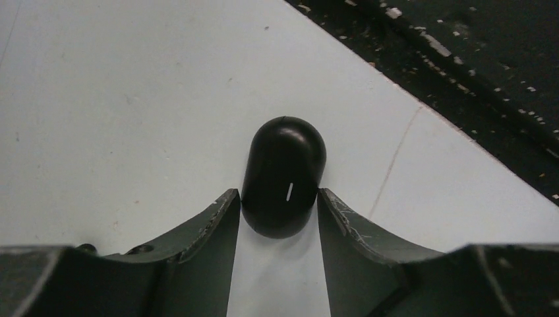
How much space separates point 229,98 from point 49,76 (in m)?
0.133

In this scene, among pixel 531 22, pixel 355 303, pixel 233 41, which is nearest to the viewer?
pixel 355 303

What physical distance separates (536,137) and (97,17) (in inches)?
9.68

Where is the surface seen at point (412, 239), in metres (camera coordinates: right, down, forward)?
(0.072, 0.044, 0.155)

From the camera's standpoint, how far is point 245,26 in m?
0.150

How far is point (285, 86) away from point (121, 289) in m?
0.126

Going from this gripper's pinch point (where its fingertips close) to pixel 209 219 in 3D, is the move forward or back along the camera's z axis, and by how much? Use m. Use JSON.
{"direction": "back", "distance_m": 0.049}

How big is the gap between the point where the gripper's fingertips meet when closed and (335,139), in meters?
0.042

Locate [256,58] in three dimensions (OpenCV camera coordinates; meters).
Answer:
(-0.014, -0.054, 0.153)

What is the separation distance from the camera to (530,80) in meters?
0.122

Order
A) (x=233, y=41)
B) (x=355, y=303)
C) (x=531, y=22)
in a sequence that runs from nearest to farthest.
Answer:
(x=355, y=303) < (x=531, y=22) < (x=233, y=41)

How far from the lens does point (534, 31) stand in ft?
0.386

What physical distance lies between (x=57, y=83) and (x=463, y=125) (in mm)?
251

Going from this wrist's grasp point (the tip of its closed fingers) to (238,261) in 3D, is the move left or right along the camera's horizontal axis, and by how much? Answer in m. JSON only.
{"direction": "left", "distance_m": 0.027}

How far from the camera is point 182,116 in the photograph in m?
0.172

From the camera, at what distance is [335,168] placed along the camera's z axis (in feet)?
0.513

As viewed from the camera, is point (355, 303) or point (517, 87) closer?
point (355, 303)

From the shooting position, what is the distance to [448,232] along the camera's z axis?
14.9 centimetres

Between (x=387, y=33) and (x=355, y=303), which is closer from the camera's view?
(x=355, y=303)

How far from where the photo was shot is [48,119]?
200mm

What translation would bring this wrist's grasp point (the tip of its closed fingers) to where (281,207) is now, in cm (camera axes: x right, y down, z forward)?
(0.1, 0.5, -0.7)

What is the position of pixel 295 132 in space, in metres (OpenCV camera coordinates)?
(0.007, -0.012, 0.134)

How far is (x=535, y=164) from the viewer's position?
5.26 inches

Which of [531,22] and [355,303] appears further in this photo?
[531,22]

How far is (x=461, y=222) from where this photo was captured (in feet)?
0.480

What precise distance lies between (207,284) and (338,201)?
0.065 m

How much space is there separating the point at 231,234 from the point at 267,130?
0.166 feet
